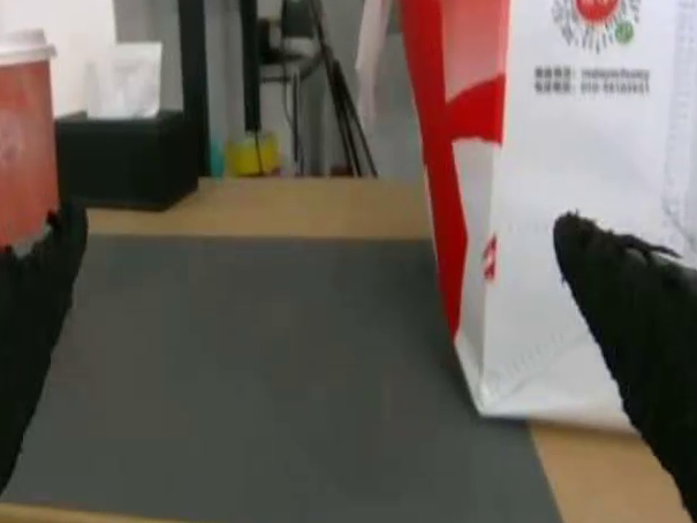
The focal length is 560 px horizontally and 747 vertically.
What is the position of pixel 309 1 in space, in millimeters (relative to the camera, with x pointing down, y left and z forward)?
(-919, 188, 2589)

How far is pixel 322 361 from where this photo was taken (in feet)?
1.452

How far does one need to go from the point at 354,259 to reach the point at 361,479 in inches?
11.83

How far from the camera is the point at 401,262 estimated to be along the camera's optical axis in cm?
61.7

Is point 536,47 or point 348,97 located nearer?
point 536,47

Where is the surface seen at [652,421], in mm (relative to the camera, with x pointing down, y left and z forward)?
(20, -51, 103)

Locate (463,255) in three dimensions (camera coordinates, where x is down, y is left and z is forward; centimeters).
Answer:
(-0.4, -7.4, 38.1)

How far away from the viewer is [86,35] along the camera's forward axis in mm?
902

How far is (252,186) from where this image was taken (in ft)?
2.884

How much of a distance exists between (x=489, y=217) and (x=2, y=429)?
31.1cm

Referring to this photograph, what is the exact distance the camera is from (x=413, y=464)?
1.144 feet

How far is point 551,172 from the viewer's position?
344 mm

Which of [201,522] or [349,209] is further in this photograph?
[349,209]

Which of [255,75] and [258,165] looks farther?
[255,75]

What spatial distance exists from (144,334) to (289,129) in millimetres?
1689

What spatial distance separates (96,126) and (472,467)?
2.053 feet

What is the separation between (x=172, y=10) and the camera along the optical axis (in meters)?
1.111

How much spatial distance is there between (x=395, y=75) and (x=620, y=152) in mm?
2852

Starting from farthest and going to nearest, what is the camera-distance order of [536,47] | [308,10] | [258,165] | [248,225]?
[308,10]
[258,165]
[248,225]
[536,47]

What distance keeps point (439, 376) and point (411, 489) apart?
4.25 inches

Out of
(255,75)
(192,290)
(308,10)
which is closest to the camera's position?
(192,290)

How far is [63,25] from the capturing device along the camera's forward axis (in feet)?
2.952

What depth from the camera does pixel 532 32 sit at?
335 millimetres
